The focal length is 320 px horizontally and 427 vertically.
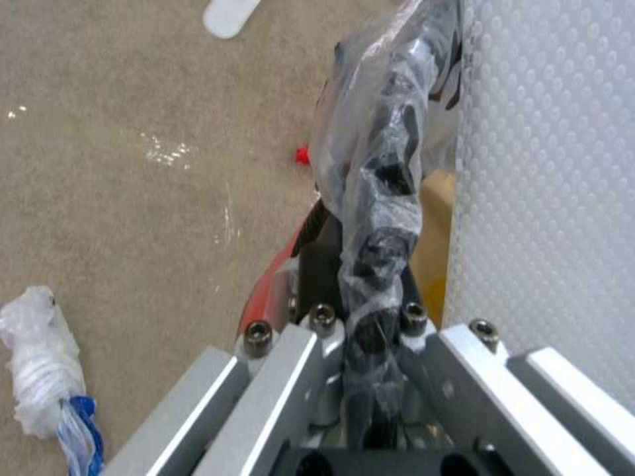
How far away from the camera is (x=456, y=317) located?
0.127 m

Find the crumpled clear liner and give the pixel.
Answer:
(381, 199)

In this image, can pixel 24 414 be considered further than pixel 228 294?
No

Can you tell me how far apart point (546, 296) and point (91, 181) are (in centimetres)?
60.4

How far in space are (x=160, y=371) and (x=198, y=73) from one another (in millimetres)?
451

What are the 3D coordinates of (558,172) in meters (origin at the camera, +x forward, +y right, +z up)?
(0.104, 0.079, 0.015)

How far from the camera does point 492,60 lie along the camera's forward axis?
0.095 meters

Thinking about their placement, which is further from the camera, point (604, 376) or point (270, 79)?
point (270, 79)

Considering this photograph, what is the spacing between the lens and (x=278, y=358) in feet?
0.258

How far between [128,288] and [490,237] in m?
0.499

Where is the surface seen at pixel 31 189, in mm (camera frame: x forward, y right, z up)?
(482, -428, 52)

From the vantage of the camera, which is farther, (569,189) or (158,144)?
(158,144)

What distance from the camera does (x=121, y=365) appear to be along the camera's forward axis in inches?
17.10

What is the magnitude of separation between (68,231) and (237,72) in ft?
1.297

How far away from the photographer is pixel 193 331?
48.0cm

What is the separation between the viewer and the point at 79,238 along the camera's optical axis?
477mm

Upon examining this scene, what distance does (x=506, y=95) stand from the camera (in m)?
0.098

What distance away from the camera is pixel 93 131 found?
55.0 cm
